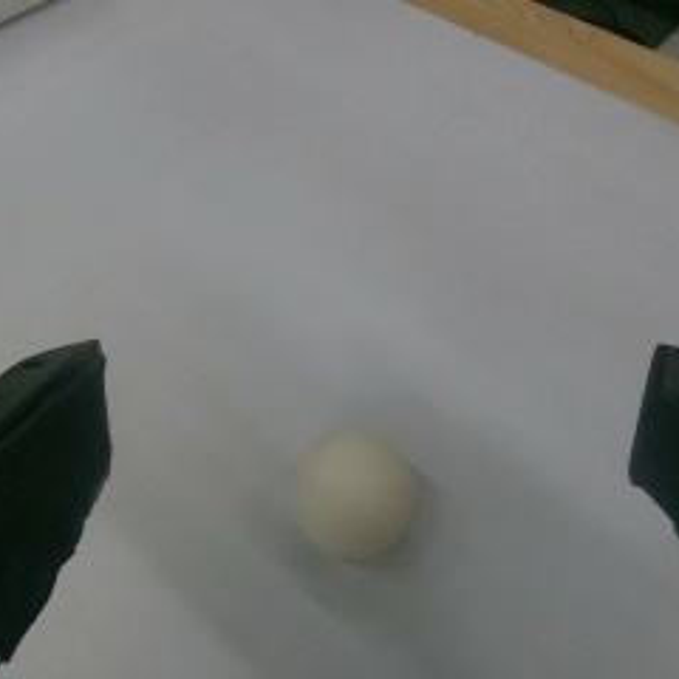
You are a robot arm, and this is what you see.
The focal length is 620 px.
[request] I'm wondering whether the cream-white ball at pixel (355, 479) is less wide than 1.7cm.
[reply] No.
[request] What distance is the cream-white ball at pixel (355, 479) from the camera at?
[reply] 183mm.
